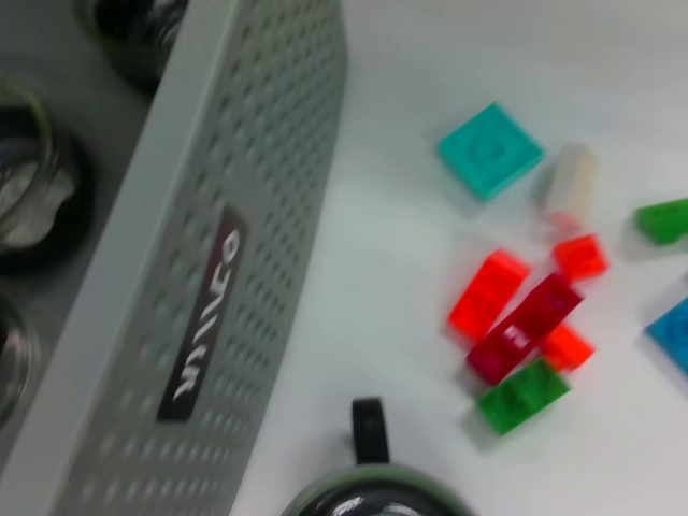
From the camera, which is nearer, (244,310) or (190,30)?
(190,30)

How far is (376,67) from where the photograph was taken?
1.014ft

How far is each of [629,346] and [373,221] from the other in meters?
0.114

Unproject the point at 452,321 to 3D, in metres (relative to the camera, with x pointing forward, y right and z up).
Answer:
(0.263, 0.046, -0.024)

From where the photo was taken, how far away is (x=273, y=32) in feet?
0.597

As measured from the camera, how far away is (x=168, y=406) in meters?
0.161

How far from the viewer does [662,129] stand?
28.3 centimetres

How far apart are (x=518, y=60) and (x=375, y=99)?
0.067m

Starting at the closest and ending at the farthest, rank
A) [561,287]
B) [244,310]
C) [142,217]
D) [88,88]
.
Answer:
[142,217] < [244,310] < [561,287] < [88,88]

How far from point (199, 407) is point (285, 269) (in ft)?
0.229

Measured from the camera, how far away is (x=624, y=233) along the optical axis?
10.70 inches

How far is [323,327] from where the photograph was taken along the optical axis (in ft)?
0.899

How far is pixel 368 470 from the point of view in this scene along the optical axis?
0.207 m

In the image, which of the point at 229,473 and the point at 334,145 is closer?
the point at 229,473

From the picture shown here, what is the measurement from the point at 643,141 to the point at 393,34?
12.2cm

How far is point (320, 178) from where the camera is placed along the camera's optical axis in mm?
267

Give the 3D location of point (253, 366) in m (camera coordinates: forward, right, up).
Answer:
(0.222, -0.028, -0.035)
